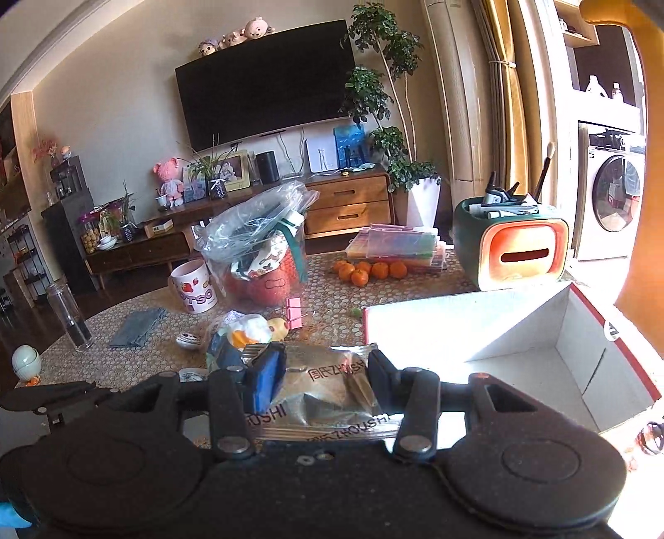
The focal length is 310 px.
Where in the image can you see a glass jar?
(69, 315)

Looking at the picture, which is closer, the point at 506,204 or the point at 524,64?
the point at 506,204

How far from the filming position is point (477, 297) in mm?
333

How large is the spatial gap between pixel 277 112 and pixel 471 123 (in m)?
1.18

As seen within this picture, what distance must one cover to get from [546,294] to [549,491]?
1.221ft

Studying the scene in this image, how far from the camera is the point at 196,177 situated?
2.03 metres

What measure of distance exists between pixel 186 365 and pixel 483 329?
0.46 meters

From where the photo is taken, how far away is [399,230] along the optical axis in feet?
2.24

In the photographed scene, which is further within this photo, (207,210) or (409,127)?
(207,210)

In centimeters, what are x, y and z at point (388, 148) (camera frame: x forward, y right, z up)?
(171.8, 38.2, 81.3)

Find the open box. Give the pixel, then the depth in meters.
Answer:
[519, 332], 0.347 meters

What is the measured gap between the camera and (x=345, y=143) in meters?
1.89

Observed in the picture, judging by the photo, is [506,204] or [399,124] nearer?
[506,204]

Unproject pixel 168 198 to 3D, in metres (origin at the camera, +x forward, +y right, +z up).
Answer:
(2.073, -1.186, 0.638)

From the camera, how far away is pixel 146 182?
6.854ft

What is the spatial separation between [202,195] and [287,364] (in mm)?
2241

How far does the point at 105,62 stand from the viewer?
159.2cm

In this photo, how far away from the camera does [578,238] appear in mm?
1337

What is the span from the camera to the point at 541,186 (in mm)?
457

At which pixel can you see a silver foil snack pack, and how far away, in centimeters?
[328,390], 12.3 centimeters
